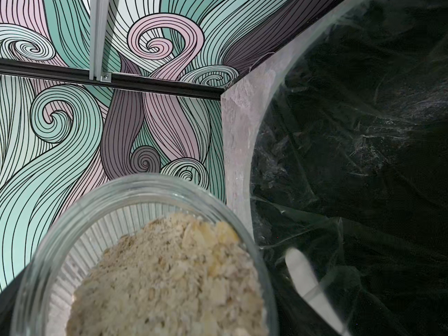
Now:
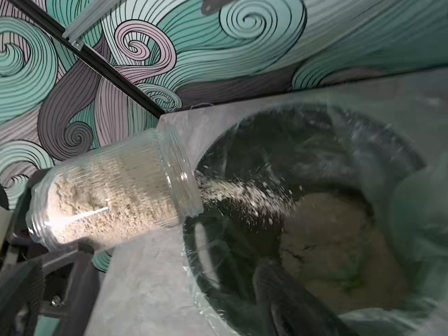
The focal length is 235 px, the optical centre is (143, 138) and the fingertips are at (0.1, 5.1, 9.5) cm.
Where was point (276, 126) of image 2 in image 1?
[361, 49]
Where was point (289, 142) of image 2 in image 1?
[405, 60]
